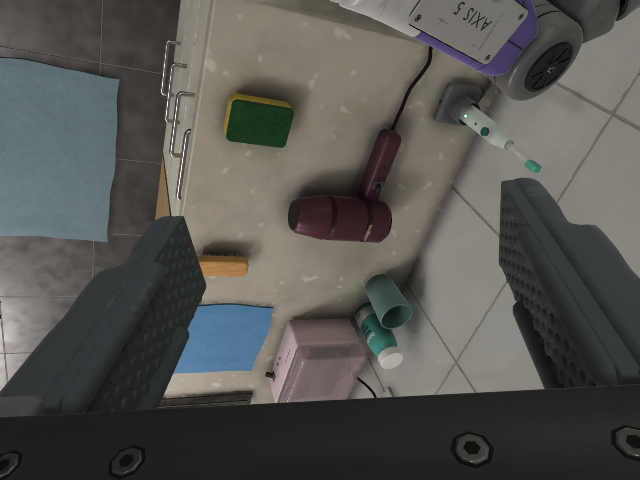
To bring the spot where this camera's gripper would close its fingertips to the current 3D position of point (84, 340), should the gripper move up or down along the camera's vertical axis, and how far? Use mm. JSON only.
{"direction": "down", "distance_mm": 22}

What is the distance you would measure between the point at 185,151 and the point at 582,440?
88.4 cm

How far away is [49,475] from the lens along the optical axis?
6.3 cm

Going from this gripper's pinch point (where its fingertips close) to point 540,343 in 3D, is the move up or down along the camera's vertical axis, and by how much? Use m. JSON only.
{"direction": "down", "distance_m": 0.025}

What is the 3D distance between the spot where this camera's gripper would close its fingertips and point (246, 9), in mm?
606

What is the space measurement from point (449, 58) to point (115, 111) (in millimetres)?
1097

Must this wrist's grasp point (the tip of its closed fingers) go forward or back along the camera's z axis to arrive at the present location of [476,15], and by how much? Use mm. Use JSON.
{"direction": "forward", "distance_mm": 151}

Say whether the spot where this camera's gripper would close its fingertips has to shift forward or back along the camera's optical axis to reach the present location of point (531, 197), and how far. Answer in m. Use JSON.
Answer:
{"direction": "back", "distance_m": 0.026}

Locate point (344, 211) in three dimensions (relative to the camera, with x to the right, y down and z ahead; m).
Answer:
(0.042, -0.049, 0.843)

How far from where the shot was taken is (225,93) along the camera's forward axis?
2.374ft

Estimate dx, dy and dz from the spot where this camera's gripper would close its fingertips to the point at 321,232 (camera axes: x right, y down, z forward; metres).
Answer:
(-0.004, -0.012, 0.687)

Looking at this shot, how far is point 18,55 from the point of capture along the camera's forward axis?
1344 millimetres

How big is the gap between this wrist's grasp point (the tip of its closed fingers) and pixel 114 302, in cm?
6.9

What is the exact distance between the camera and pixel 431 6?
281 millimetres

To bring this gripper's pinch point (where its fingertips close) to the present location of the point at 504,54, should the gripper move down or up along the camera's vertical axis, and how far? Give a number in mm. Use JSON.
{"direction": "up", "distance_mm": 131}

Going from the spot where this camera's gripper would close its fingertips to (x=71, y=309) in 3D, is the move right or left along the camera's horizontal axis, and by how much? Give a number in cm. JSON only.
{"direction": "left", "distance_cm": 6.5}

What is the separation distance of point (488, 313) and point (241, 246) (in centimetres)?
45.9

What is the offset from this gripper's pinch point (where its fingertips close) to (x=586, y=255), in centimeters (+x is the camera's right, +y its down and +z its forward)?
(4.9, 0.4, -5.2)

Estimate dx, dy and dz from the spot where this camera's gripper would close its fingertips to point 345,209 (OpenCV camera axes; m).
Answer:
(0.037, -0.052, 0.692)

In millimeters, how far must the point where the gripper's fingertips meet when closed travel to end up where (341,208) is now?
692
